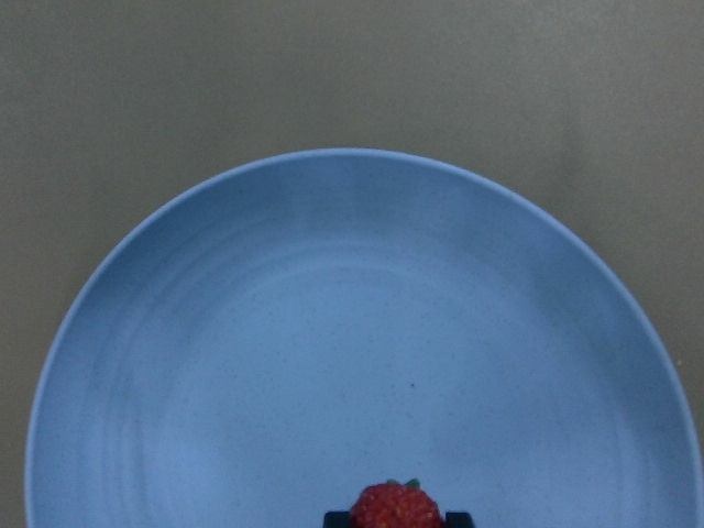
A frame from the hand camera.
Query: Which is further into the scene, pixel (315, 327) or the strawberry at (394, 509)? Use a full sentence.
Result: Ranking pixel (315, 327) and the strawberry at (394, 509) by depth, the farther comes out as pixel (315, 327).
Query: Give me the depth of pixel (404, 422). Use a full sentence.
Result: Along the camera's viewing axis, pixel (404, 422) is 0.189 meters out.
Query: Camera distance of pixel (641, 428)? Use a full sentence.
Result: From where the picture was taken, pixel (641, 428) is about 0.172 meters away.
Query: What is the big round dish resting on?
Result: A grey-brown surface
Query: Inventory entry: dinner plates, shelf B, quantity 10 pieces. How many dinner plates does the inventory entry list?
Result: The entry lists 10 pieces.
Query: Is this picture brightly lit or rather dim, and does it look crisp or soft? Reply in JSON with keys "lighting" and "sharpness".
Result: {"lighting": "rather dim", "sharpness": "soft"}
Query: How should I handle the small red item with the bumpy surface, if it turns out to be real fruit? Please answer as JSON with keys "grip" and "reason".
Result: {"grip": "gentle, with light pressure", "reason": "soft fruit bruises easily if squeezed"}
